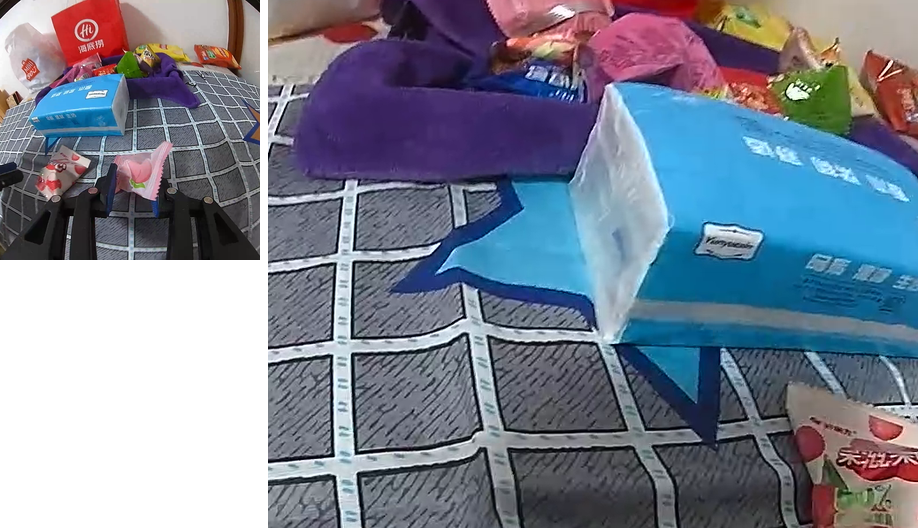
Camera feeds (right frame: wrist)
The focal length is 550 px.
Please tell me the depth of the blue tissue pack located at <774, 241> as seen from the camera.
148 mm
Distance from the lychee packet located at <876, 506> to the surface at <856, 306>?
73 mm
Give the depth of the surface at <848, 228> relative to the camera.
163 mm
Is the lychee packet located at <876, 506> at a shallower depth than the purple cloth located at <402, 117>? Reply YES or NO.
YES
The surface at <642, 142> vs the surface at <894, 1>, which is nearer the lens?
the surface at <642, 142>
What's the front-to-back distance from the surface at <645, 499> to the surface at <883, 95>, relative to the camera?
396 mm
